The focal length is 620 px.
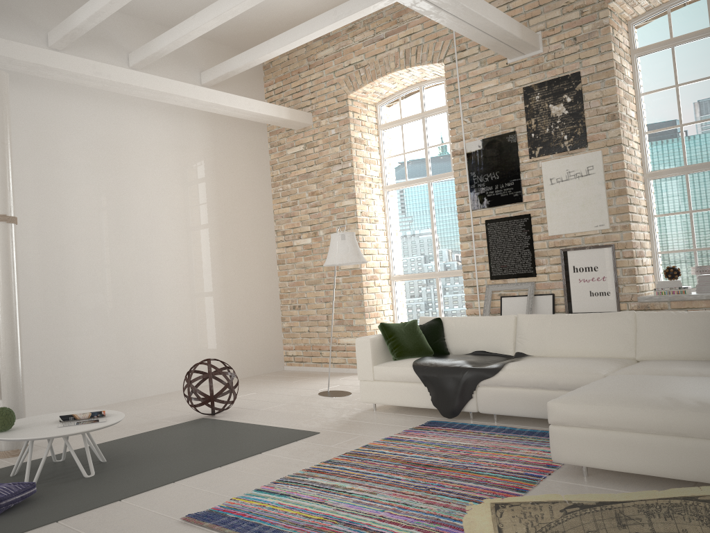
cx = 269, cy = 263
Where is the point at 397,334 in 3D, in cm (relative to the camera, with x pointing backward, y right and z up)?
(-567, 117, -65)

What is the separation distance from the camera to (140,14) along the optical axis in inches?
308

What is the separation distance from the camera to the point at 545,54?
652 centimetres

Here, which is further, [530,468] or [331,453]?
[331,453]

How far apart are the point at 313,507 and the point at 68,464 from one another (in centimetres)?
208

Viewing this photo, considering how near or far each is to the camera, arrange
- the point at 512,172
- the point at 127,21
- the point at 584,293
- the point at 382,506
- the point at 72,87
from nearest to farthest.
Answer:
the point at 382,506, the point at 584,293, the point at 512,172, the point at 72,87, the point at 127,21

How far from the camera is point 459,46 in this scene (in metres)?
7.20

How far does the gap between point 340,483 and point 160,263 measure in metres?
4.80

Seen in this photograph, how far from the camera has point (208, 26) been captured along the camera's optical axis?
6.77 meters

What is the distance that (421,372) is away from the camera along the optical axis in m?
5.19

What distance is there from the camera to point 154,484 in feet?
12.4

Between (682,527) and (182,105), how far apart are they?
21.2 feet

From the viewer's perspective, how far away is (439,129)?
8.16 meters

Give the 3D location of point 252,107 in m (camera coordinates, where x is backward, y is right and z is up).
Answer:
(-7.96, -0.22, 2.01)

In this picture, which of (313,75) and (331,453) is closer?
(331,453)

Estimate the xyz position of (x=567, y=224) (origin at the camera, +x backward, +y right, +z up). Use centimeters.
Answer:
(-635, 306, 40)

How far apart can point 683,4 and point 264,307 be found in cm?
605

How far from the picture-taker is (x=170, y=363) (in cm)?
780

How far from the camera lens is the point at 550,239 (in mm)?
6496

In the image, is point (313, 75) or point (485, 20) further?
point (313, 75)

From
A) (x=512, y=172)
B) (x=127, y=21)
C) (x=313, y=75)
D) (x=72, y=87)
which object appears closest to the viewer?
(x=512, y=172)

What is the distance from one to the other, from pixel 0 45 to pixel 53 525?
4.39m

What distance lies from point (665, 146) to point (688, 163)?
10.9 inches
